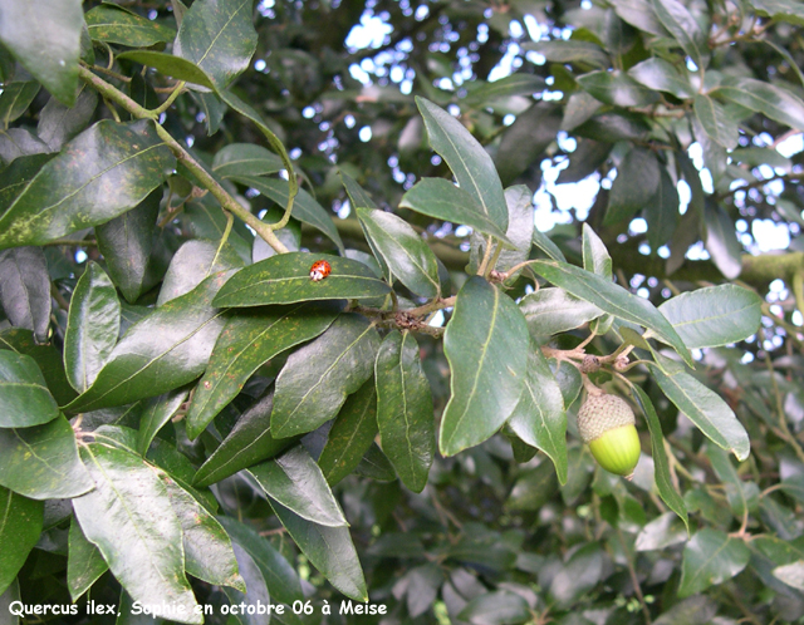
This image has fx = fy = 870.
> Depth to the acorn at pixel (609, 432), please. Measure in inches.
~10.4 inches
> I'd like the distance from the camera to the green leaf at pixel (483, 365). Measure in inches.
~7.9 inches
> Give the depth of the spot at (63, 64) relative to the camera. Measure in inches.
~7.5 inches
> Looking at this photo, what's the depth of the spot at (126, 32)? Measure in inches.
~10.7 inches
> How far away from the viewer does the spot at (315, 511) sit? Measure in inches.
~9.5 inches
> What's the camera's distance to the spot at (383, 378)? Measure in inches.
~9.3 inches
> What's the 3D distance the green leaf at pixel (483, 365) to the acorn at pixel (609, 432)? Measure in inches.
~3.2 inches
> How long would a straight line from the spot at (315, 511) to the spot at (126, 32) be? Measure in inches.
~6.2 inches
